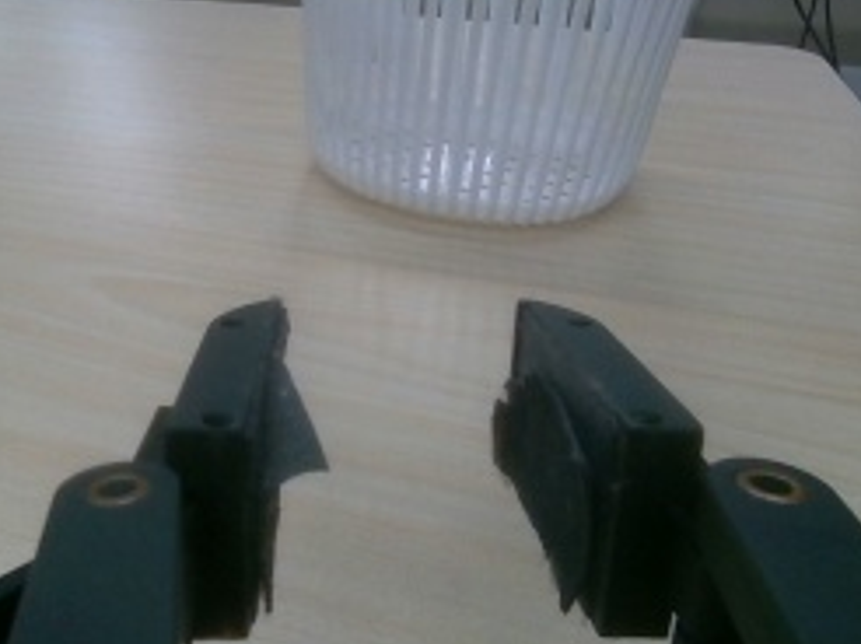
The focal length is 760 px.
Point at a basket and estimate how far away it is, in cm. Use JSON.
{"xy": [495, 1], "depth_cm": 21.7}
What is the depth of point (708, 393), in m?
0.201
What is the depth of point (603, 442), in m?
0.075
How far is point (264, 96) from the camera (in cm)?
37.6
